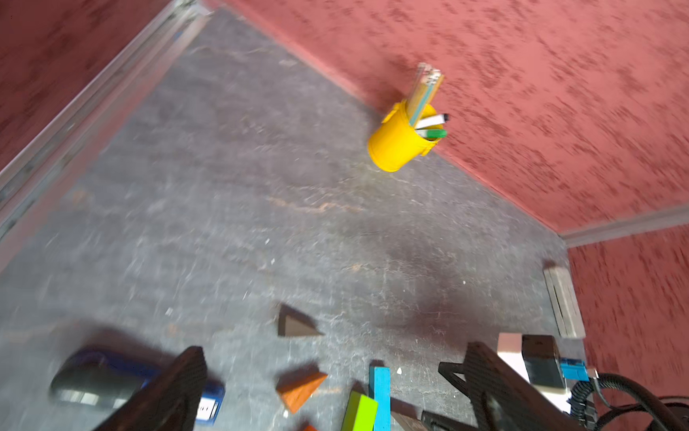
What depth would a depth sensor at the camera report for the spot at (438, 252)?
=> 576 millimetres
Estimate the camera's range to the spot at (531, 120).
=> 581 millimetres
From the camera, how far is the spot at (380, 193)?
=> 542 millimetres
What is the true 3D distance from the spot at (334, 282) to the spot at (99, 336)?
=> 290 millimetres
Guess how far the spot at (334, 282) is from the lens.
=> 434 millimetres
Which lies at a shorter distance from the camera: the spot at (517, 208) or the spot at (99, 336)?
=> the spot at (99, 336)
More than 800 millimetres between the camera and the spot at (118, 243)? (Y/N)
=> N
